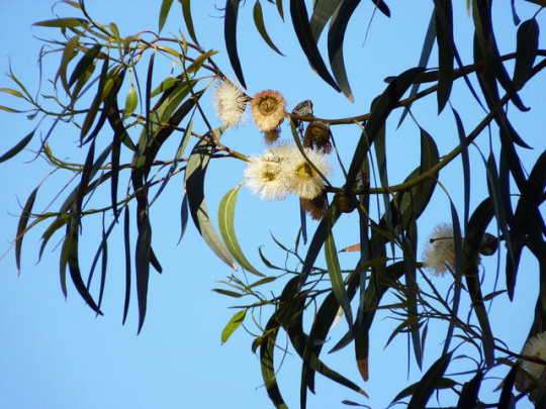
Estimate the camera's range to the narrow green leaf at [473, 277].
1: 13.5 centimeters 2: 25.7 centimeters 3: 92.9 centimeters 4: 48.9 centimeters
3
Using depth, how far is the flower cluster at [287, 173] from the dark green leaf at [198, 195]?
1: 6.9 centimeters 2: 12.5 centimeters 3: 3.8 centimeters
2
Estimate the real-world distance between the narrow green leaf at [473, 277] and the white fluffy flower at [440, 250].
1: 5.8 centimeters 2: 1.4 centimeters 3: 2.3 centimeters 4: 3.6 centimeters
1
Give me the range from the camera to the dark green leaf at [198, 195].
1: 33.6 centimeters 2: 56.6 centimeters 3: 95.2 centimeters
3
What is the true 3D distance from the spot at pixel [300, 18] to the brown bud cap at [317, 136]?
1: 5.6 centimeters 2: 9.6 centimeters 3: 3.3 centimeters
2
what is distance of the brown bud cap at [317, 136] to the camera
1: 87.0 centimeters 2: 34.8 centimeters 3: 22.1 centimeters 4: 55.1 centimeters
1
What's the depth of the spot at pixel [262, 108] in this frame?
1: 135.6 centimeters 2: 35.5 centimeters 3: 55.5 centimeters 4: 86.7 centimeters
4
